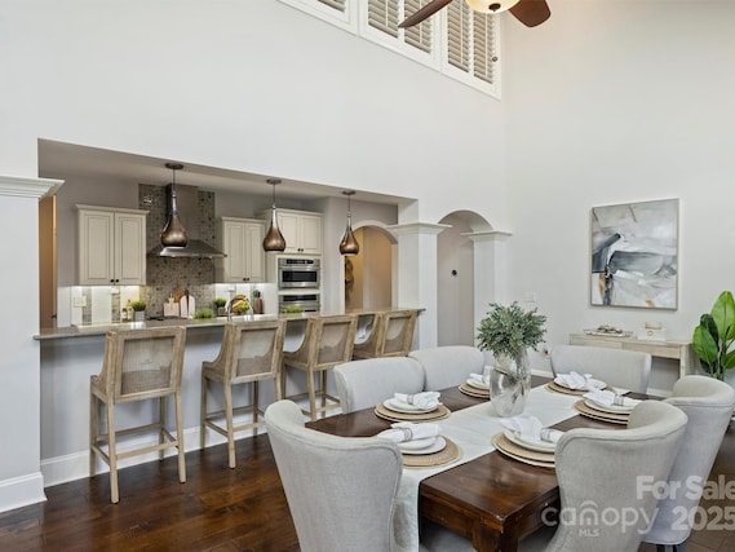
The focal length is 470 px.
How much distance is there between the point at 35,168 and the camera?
2.92 meters

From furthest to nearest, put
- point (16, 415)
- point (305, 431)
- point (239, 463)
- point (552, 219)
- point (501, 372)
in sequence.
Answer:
point (552, 219) → point (239, 463) → point (16, 415) → point (501, 372) → point (305, 431)

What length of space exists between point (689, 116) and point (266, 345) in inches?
192

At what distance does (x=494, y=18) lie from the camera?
20.9 feet

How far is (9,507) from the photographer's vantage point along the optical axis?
280 centimetres

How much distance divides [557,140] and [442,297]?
3164 millimetres

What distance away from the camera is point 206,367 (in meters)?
3.78

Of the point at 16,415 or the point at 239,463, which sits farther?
the point at 239,463

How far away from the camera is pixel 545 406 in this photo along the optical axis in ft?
7.92

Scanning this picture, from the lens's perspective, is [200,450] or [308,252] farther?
[308,252]

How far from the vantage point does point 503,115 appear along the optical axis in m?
6.44

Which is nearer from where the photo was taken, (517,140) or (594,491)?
(594,491)

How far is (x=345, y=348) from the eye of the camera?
420cm

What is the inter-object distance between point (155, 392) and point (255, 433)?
1179 millimetres

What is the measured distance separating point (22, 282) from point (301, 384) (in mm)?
2464

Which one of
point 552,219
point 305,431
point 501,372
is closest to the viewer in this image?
point 305,431

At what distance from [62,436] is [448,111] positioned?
16.3ft

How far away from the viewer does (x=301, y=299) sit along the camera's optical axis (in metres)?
6.91

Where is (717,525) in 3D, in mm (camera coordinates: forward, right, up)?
(2739, 2006, -1430)

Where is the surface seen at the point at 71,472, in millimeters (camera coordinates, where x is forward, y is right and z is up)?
(3248, -2082, -1381)

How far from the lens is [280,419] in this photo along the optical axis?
4.98 feet

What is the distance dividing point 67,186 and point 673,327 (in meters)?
7.03

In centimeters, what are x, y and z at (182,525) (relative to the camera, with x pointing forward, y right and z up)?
(266, -106, -143)
